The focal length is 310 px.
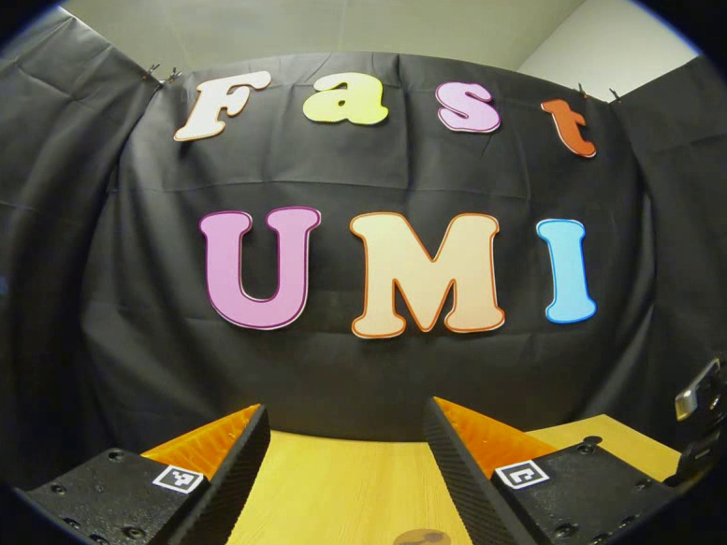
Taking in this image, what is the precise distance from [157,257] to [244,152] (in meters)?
0.37

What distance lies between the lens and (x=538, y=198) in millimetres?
637

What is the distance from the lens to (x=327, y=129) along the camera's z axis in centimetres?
64.9

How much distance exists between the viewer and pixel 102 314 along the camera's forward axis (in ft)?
2.03

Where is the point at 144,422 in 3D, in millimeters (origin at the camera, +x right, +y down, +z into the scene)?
(-656, 523, 619)

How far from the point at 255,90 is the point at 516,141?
73.4cm

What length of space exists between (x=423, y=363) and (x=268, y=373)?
340 mm

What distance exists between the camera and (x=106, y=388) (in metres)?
0.62

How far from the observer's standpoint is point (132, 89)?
640 millimetres

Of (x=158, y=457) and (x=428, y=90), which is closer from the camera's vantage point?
(x=158, y=457)

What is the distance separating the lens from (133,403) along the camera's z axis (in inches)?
24.37

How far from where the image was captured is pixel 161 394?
61.6 centimetres

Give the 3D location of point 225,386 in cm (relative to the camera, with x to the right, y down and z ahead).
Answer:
(-32.6, 31.1, 61.2)

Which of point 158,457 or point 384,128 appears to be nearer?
point 158,457

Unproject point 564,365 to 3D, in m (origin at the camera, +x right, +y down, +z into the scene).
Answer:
(0.502, 0.260, 0.587)

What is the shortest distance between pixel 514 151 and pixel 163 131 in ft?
3.31

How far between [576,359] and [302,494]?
702 mm

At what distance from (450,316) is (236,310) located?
0.47 m

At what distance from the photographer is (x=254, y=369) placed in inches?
24.01

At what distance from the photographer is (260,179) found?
644 millimetres

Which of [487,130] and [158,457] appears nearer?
[158,457]
